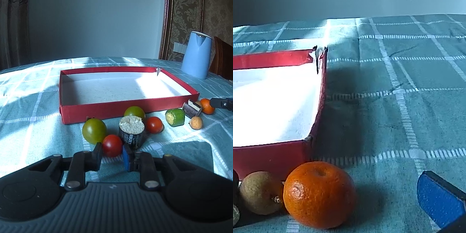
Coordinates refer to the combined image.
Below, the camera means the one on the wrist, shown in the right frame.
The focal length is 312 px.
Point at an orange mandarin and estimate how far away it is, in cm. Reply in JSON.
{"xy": [319, 194], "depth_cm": 16.8}
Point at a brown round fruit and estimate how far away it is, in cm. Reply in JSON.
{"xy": [260, 190], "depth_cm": 18.4}
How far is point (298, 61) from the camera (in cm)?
37.7
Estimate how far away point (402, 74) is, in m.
0.367
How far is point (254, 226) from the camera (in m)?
0.185
